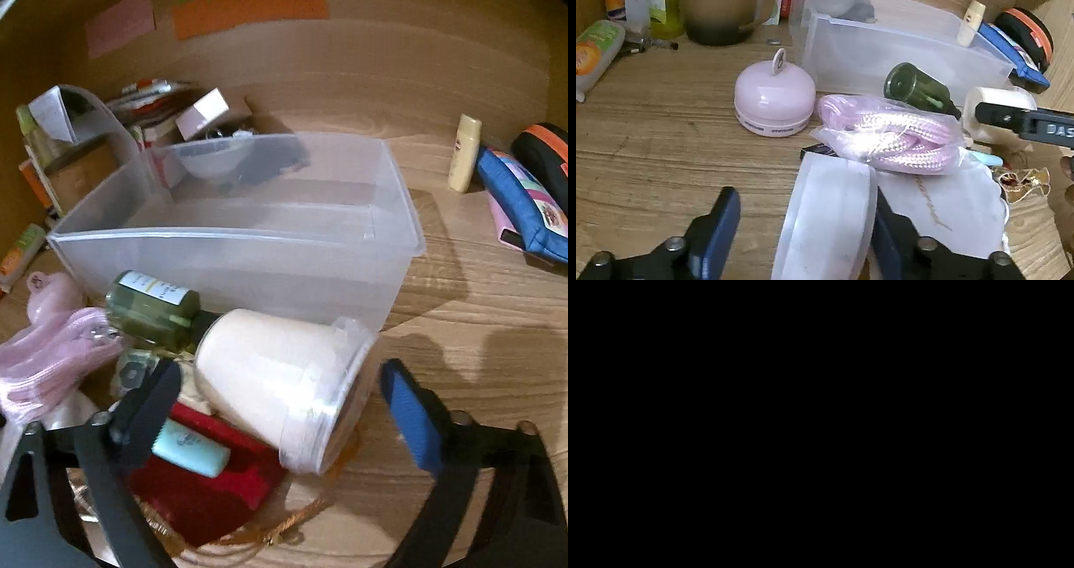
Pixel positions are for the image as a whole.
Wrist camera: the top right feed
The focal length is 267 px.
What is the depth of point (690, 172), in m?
0.162
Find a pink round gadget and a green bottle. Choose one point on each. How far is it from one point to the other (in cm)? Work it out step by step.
Pink round gadget: pixel (774, 100), depth ≈ 18.0 cm
Green bottle: pixel (918, 88), depth ≈ 20.7 cm
Offset in the image plane ≈ 11.8 cm
Depth offset = 20.7 − 18.0 = 2.7 cm
Straight-line distance = √(offset in the image plane² + depth offset²) = √(11.8² + 2.7²) = 12.1 cm
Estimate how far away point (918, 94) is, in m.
0.208
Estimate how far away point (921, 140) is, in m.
0.128
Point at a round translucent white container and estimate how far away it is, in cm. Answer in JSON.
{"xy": [828, 230], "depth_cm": 8.7}
